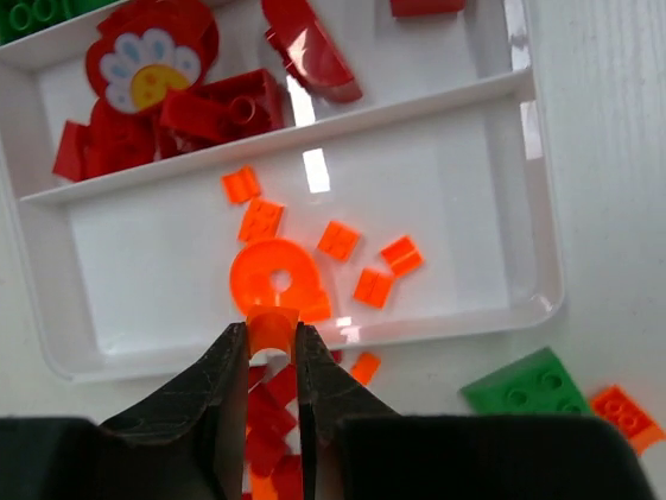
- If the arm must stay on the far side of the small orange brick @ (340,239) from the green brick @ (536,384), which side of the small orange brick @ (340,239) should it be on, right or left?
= left
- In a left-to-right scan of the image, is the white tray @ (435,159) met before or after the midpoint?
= after
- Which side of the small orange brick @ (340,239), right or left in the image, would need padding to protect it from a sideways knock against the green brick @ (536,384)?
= right
